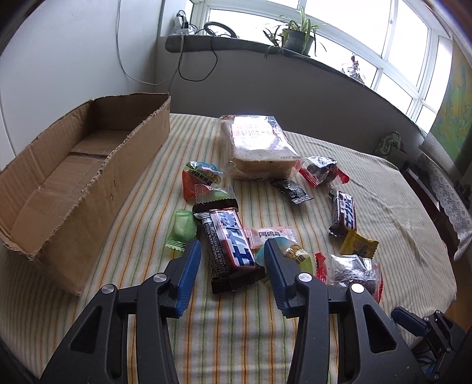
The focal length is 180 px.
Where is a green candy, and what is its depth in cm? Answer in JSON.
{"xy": [181, 232], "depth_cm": 14.3}
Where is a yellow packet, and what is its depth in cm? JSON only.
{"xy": [358, 245], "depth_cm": 14.7}
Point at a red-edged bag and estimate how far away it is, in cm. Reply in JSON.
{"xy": [352, 273], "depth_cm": 11.6}
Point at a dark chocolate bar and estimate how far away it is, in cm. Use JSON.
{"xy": [229, 247], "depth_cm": 12.5}
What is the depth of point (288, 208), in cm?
19.3
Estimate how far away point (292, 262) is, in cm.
9.1
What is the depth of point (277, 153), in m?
0.203
